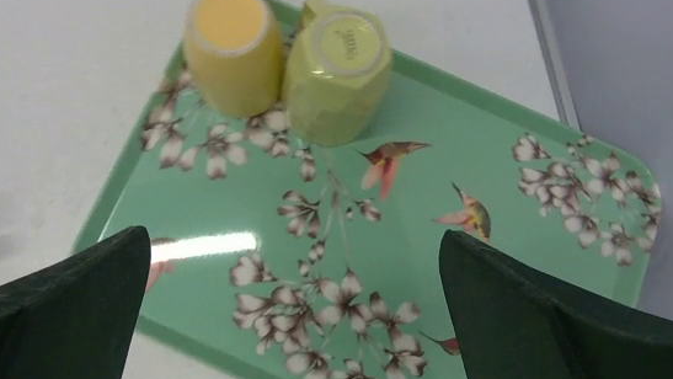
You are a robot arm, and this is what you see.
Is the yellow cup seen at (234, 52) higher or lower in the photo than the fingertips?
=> Higher.
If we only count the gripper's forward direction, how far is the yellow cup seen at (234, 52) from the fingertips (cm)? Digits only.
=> 19.7
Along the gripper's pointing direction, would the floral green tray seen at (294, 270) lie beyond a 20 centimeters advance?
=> No.
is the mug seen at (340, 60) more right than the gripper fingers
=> Yes.
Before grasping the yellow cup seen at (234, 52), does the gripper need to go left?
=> Yes.
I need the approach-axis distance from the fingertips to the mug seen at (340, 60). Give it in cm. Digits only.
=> 18.7
